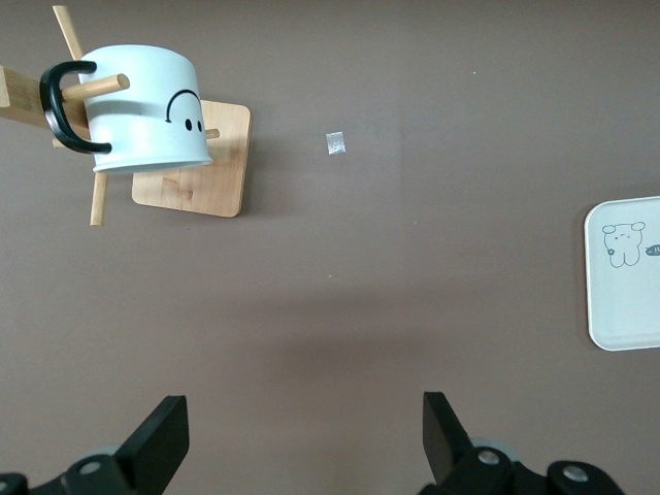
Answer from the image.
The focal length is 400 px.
<question>Q: fingertip offset to the cup at [145, 126] in gripper frame (cm)? A rough figure will do. Reply in plain English.</question>
<answer>Roughly 13 cm left, 14 cm up and 15 cm forward.</answer>
